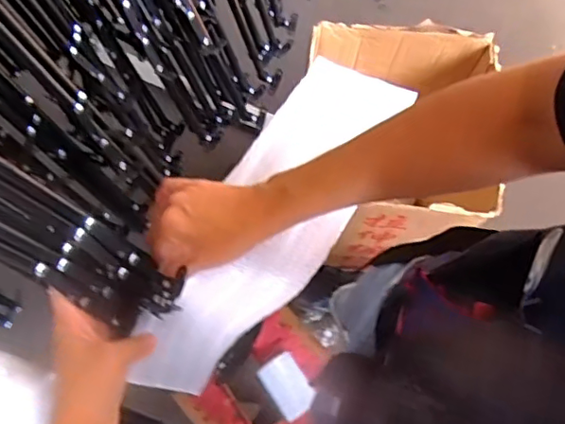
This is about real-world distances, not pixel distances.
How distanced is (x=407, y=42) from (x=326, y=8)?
25.98 inches

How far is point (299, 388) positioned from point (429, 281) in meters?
0.687

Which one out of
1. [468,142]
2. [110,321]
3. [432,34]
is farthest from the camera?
[432,34]

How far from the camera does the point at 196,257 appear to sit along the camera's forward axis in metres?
0.429

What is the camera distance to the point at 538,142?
35.6 centimetres

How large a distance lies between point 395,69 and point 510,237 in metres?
0.660

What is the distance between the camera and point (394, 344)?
1.133 ft

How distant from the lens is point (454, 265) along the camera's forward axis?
1.194ft

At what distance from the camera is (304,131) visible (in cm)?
53.3

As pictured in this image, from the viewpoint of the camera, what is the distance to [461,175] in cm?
37.9

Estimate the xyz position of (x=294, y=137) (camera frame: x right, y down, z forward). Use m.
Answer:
(0.011, -0.069, 0.528)

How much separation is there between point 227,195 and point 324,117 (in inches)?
6.15

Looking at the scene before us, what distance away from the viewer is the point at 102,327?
421mm

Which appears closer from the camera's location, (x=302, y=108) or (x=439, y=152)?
(x=439, y=152)

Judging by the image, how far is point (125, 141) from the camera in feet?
1.792

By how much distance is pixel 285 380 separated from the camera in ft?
3.258

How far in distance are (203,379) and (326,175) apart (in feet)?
0.765

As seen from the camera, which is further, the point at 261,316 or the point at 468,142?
the point at 261,316

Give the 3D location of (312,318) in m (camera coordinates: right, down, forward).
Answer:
(0.068, 0.238, 1.278)

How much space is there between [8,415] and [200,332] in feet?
0.534

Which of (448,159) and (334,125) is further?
(334,125)

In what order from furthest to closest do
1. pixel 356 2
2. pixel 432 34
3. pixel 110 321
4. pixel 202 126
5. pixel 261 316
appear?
pixel 356 2 > pixel 432 34 > pixel 202 126 > pixel 261 316 > pixel 110 321

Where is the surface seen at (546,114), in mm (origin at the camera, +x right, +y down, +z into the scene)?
(160, -59, 348)
